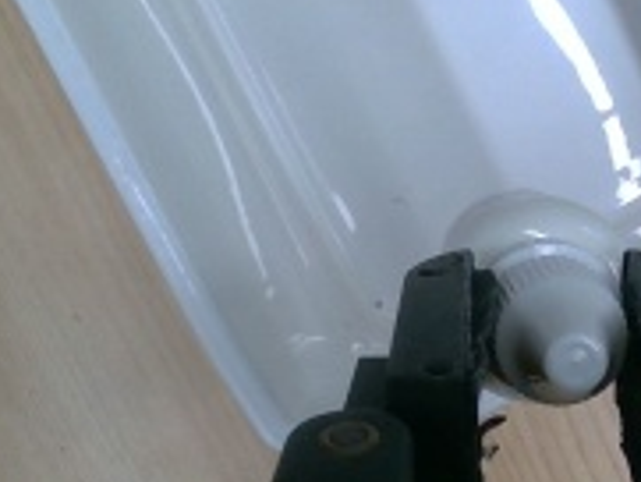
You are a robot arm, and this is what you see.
[request] Find the depth of the point at [33, 221]. No need to be exact.
[reply] 311 mm
[request] Quick check: how far is the bin seen at [182, 207] from the tube seen at [547, 306]? No need to be exact.
[reply] 102 mm
[request] Give the depth of the tube seen at [547, 306] relative to the camera. No need to be exact.
[reply] 96 mm
